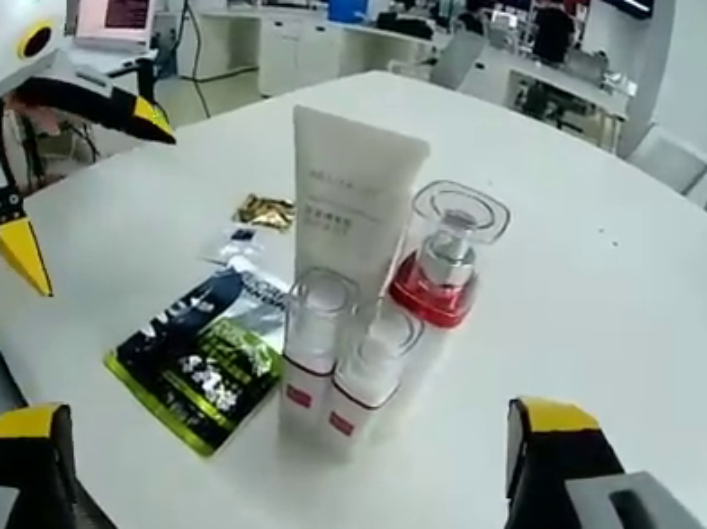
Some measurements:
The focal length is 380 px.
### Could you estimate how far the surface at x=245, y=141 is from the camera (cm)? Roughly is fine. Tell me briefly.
The surface at x=245, y=141 has a depth from the camera of 56 cm.

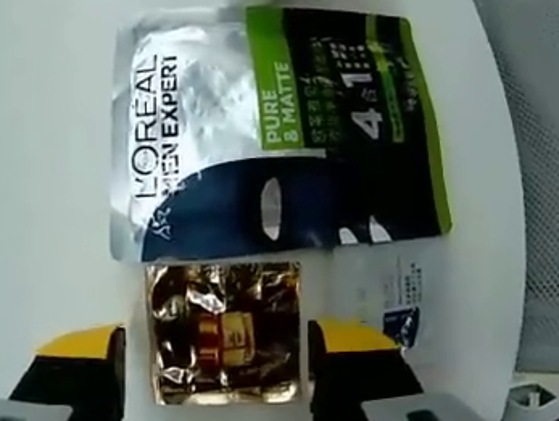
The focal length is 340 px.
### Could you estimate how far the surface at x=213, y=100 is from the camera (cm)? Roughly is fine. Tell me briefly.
The surface at x=213, y=100 has a depth from the camera of 14 cm.

